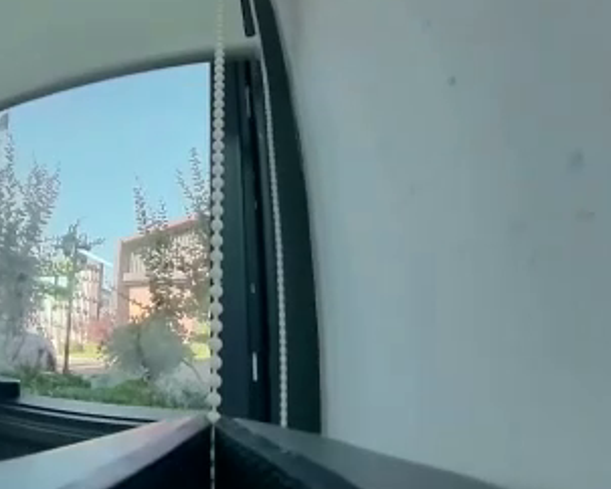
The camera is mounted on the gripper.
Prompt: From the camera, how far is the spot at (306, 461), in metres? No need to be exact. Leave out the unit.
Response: 0.07

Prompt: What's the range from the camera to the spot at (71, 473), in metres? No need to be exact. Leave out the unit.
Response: 0.05

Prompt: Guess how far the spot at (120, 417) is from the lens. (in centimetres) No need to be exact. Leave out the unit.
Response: 23

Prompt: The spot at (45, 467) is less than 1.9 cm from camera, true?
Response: no

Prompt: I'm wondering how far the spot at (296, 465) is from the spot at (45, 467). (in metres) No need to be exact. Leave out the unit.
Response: 0.06

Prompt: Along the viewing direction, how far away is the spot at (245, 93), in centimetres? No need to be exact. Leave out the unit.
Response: 33

